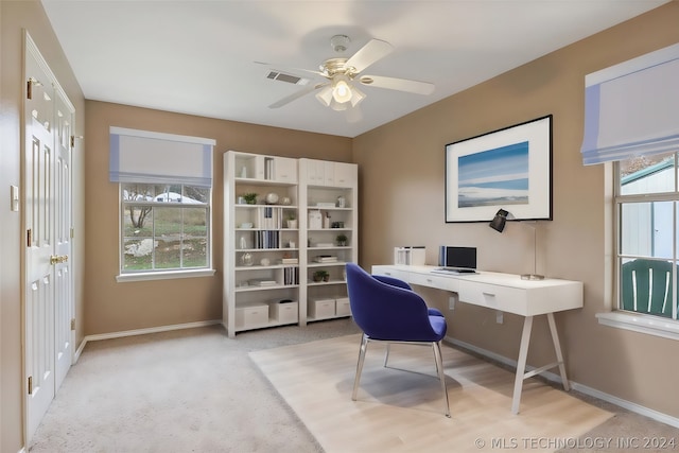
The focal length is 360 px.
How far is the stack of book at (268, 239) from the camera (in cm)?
432.0
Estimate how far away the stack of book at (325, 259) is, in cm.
474.8
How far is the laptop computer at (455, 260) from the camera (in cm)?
332.8
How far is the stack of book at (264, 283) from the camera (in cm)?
431.6
